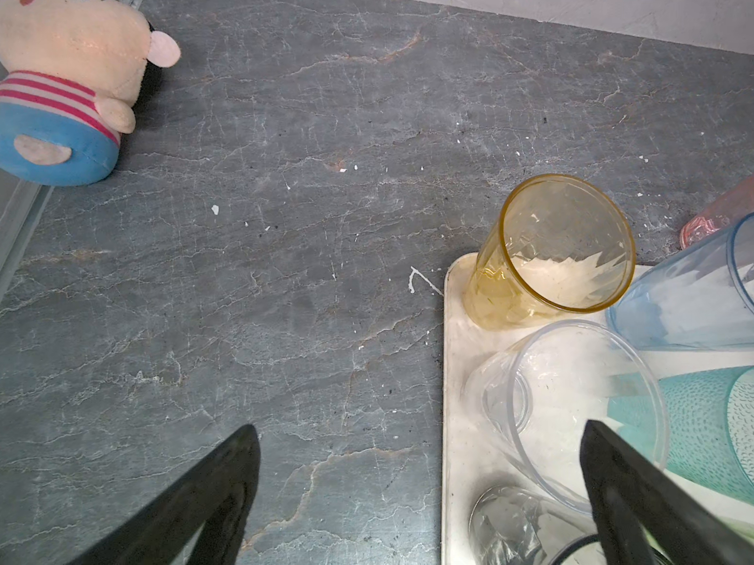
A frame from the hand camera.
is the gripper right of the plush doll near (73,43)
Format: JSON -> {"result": true}
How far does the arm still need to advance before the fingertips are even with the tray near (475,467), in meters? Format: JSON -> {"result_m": 0.11}
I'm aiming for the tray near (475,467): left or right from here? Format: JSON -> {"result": "right"}
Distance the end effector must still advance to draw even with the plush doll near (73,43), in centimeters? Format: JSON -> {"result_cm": 26}
